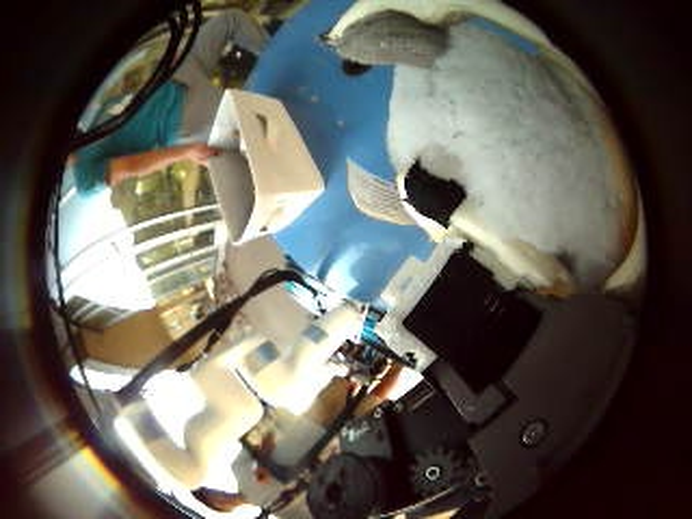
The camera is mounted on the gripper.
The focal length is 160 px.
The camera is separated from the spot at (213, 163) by 0.352 meters.
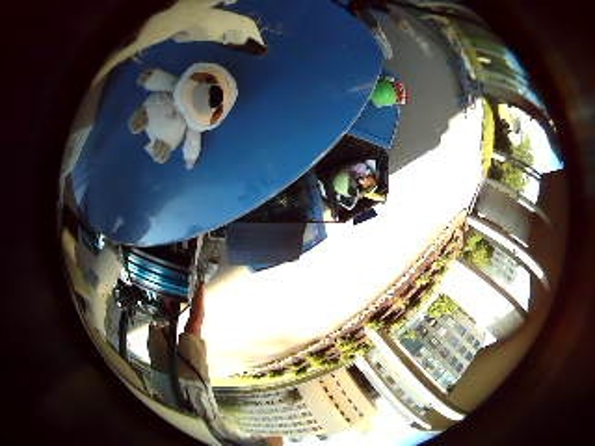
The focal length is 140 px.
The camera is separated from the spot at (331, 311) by 2.308 meters.
